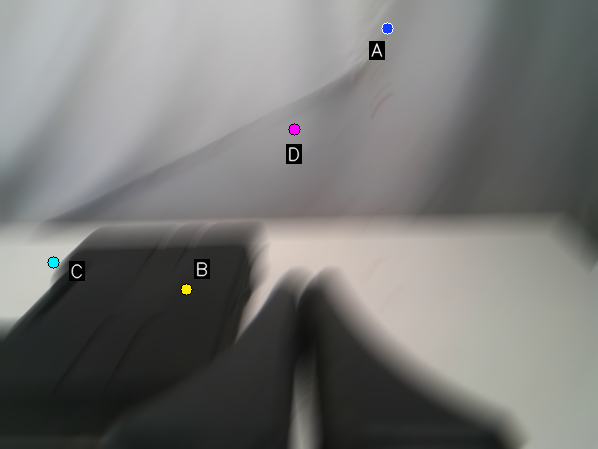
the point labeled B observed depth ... 45.7 centimetres.
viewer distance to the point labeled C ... 65.0 centimetres.
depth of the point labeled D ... 93.2 centimetres.
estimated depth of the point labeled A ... 85.6 centimetres.
